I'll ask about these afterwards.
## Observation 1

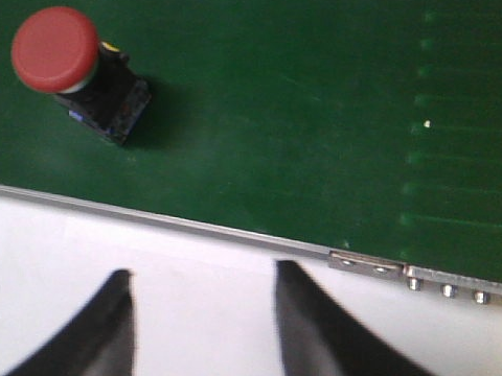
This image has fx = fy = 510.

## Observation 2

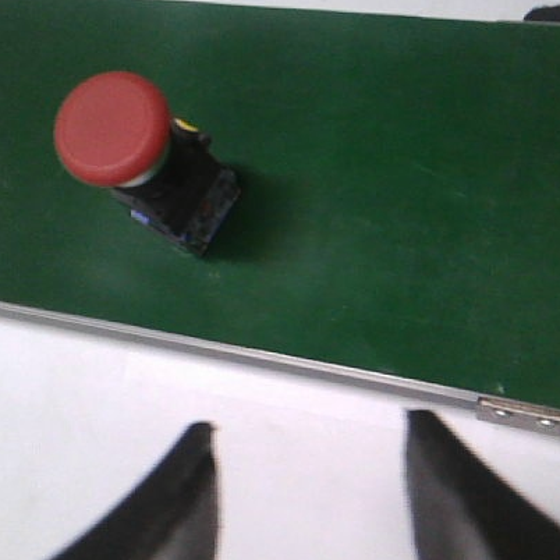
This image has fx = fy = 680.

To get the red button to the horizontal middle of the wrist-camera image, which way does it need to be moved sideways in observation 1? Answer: right
